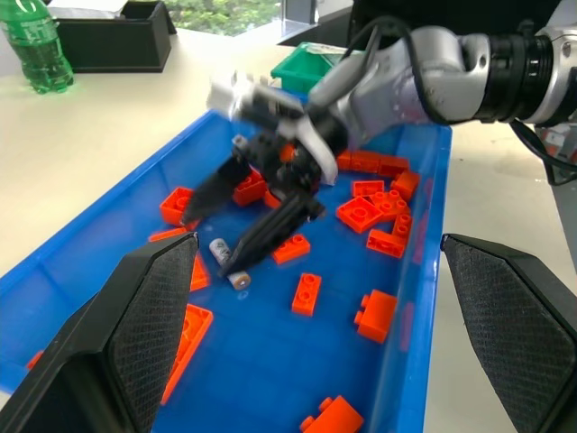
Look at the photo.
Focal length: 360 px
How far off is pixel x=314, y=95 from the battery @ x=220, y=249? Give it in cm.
13.8 centimeters.
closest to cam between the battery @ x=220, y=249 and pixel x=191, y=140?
The battery @ x=220, y=249.
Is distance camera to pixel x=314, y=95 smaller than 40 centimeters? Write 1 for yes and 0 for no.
1
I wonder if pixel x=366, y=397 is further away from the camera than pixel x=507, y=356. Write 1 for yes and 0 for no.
1
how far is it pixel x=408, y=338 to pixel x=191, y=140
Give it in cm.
23.9 centimeters.
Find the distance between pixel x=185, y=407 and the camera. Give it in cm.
20.3 centimeters.
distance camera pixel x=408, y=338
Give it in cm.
18.0 centimeters.
